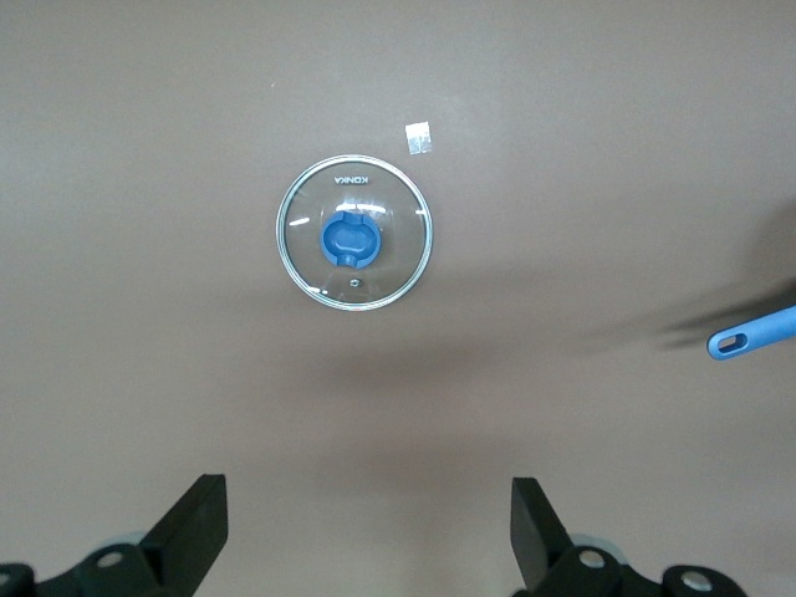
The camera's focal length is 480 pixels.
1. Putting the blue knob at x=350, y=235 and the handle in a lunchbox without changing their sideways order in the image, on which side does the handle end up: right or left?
right
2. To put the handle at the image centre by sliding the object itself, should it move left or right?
left
